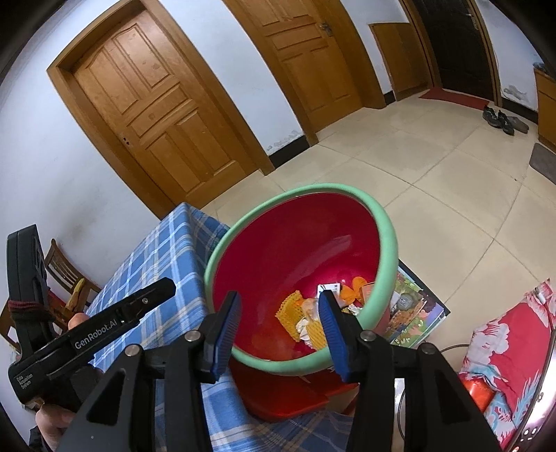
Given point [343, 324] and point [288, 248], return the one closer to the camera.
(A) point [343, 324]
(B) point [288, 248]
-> (A)
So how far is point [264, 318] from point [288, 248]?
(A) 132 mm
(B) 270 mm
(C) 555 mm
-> (A)
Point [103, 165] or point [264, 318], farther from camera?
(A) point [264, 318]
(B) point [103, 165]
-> (B)
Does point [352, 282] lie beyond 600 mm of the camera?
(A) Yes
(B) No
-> (B)
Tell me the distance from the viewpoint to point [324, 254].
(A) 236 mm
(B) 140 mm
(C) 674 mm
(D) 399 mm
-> (D)
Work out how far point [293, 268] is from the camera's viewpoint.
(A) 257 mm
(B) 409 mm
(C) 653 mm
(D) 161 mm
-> (B)
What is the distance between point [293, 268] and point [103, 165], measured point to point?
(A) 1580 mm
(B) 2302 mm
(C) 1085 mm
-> (A)
